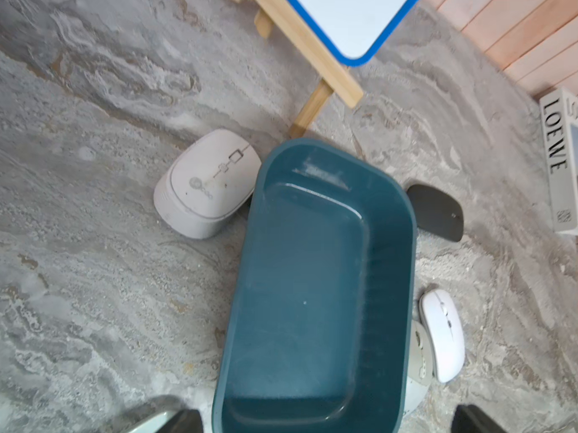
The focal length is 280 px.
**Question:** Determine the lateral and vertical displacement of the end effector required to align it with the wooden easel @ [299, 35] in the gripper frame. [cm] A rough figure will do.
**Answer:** 2cm to the left, 13cm up

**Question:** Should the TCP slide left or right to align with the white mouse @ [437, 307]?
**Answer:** right

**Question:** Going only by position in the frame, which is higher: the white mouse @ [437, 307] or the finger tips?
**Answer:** the white mouse @ [437, 307]

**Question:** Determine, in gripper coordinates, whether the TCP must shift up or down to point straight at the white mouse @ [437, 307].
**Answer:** down

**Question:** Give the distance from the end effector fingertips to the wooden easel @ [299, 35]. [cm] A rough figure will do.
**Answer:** 24cm

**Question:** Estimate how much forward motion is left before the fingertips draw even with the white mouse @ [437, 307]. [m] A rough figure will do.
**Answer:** 0.23m

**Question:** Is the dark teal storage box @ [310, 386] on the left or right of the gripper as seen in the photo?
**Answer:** left

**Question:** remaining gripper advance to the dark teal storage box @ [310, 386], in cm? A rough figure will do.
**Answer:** 13cm

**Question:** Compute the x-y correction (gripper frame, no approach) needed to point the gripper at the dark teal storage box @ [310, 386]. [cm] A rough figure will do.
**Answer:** 2cm to the left, 14cm down

